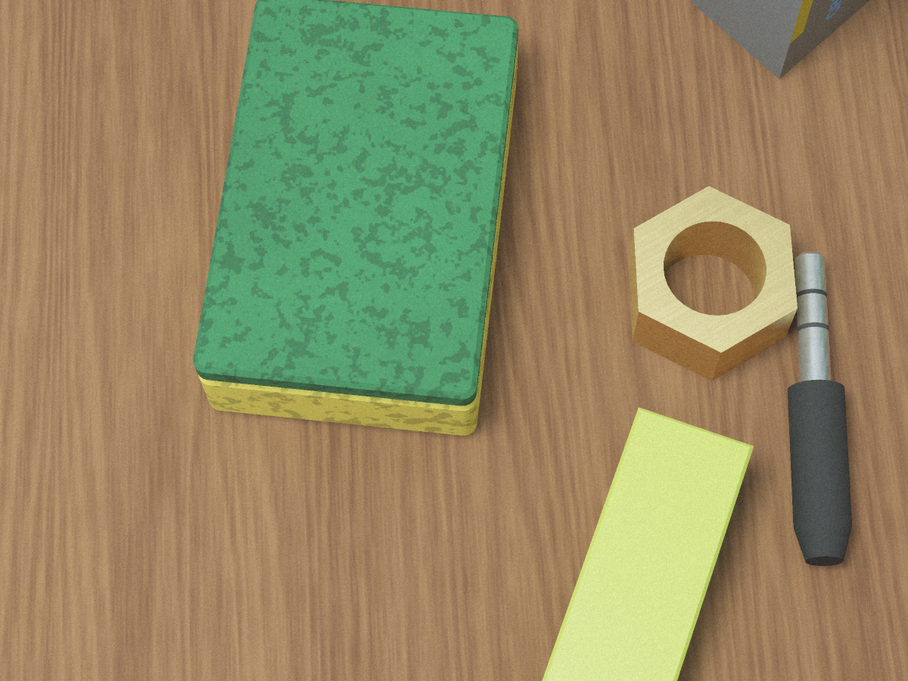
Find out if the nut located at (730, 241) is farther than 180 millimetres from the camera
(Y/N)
Y
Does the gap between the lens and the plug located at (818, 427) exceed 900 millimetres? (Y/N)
N
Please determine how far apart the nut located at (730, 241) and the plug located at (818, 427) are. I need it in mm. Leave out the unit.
45
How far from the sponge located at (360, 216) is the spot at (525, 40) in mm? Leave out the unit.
70
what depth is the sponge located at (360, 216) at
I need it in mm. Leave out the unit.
379
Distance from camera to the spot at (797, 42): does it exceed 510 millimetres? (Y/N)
N
